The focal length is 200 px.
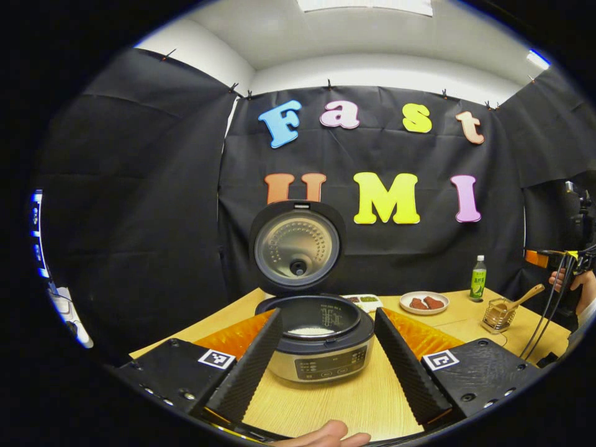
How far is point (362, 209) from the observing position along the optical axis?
3.185ft

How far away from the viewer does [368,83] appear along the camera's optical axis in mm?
950

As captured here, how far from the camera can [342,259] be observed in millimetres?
472

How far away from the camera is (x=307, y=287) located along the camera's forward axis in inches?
17.85

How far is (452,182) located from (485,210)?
0.280 metres

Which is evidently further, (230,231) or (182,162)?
(230,231)

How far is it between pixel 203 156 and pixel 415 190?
1.162 metres

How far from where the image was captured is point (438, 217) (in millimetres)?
852

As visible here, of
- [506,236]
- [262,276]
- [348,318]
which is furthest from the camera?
[506,236]

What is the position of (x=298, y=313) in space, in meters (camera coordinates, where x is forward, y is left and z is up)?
(0.431, 0.008, -0.245)

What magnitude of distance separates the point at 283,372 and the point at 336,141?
1134 mm

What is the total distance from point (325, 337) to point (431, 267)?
87.7 cm

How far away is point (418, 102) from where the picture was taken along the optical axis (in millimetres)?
866

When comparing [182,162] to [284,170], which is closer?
[182,162]

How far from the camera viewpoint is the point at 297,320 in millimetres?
428

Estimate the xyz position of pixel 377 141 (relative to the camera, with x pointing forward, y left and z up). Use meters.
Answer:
(0.951, -0.423, 0.525)

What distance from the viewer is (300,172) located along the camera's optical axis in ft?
3.417

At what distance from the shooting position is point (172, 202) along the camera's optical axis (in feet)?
2.610

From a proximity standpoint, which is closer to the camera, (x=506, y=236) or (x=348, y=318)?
(x=348, y=318)

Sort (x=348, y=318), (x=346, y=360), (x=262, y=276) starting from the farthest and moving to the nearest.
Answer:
(x=262, y=276) → (x=348, y=318) → (x=346, y=360)

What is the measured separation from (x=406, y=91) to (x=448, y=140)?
1.598ft

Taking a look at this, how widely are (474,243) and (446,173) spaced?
480mm

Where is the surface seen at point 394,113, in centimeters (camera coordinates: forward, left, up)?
(91.0, -53.7, 76.6)
